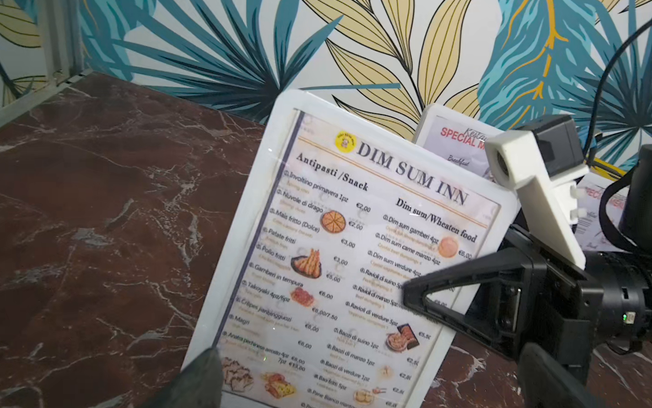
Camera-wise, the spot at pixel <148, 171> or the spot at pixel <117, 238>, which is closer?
The spot at pixel <117, 238> is closest.
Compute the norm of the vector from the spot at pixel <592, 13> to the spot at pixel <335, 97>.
Roughly 19.6 in in a straight line.
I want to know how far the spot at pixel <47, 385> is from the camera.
Close to 9.7 in.
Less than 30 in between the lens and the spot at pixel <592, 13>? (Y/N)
Y
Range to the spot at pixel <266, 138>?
7.5 in.
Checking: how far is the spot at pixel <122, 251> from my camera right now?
Around 13.0 in.
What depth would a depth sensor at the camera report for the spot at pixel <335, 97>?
Maybe 22.8 in.
